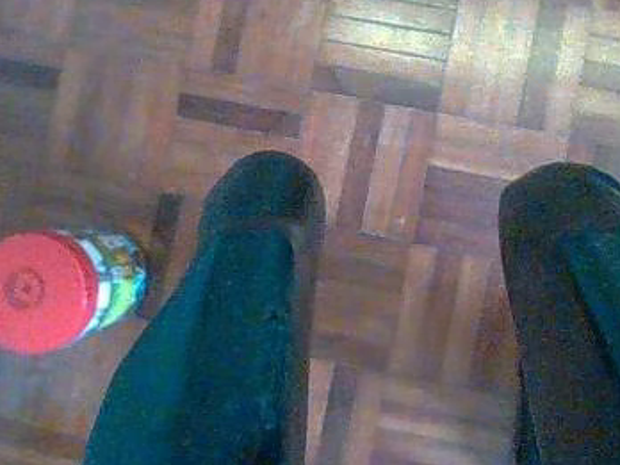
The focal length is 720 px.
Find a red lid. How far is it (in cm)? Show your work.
Position in the image: (54, 287)
Edges: (34, 234), (34, 353)
Apparent size = 353 - 234 = 119 px
Actual size ≈ 9.4 cm
Depth = focal length × actual size / apparent size = 720 × 9.4 / 119 = 56.9 cm
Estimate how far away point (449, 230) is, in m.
0.669
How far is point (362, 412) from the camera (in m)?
0.672
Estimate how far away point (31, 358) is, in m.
0.699
